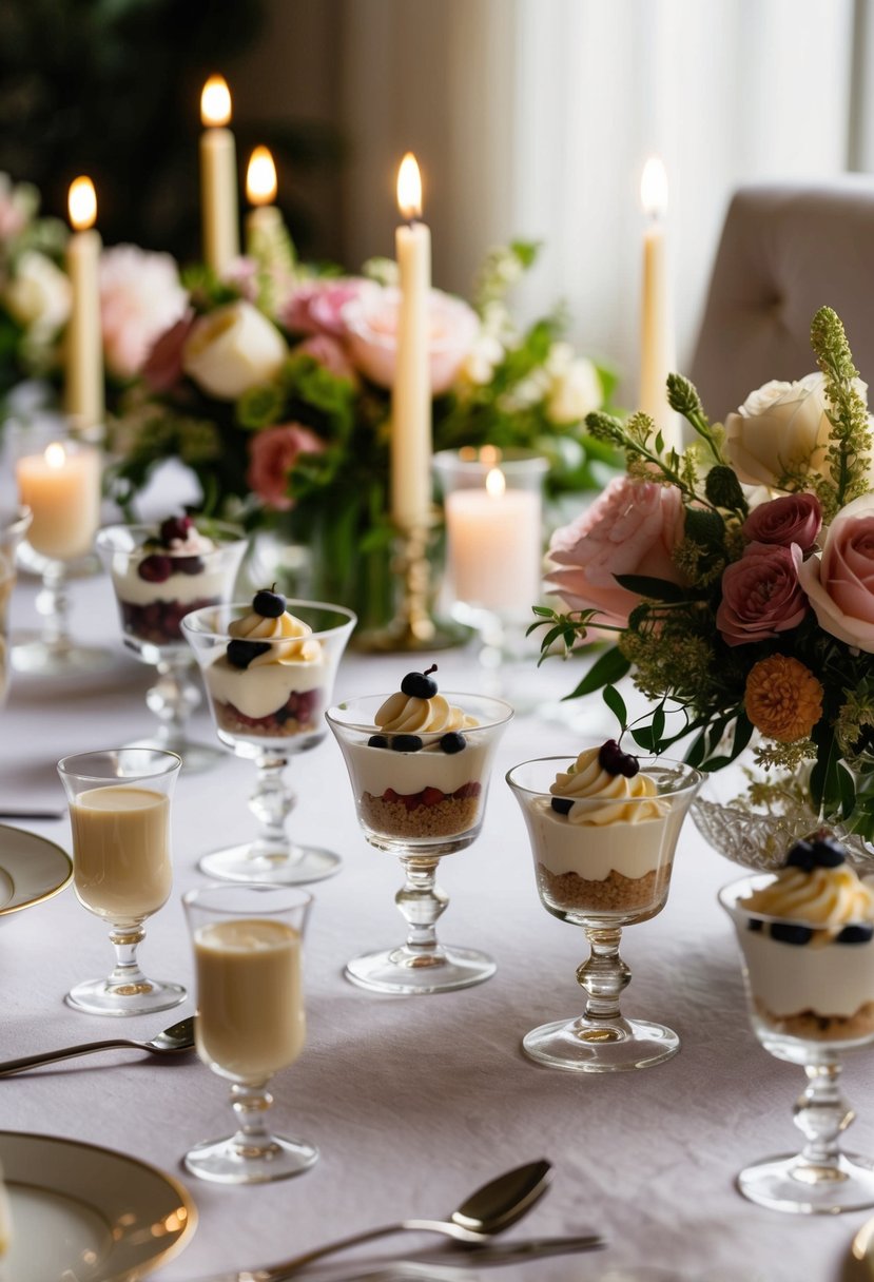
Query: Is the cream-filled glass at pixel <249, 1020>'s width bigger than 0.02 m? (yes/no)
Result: Yes
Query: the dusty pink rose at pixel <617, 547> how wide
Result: 0.065 m
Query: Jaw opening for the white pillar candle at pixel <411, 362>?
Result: 0.018 m
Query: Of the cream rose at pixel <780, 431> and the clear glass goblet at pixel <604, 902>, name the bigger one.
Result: The clear glass goblet
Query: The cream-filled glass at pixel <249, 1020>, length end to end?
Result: 0.107 m
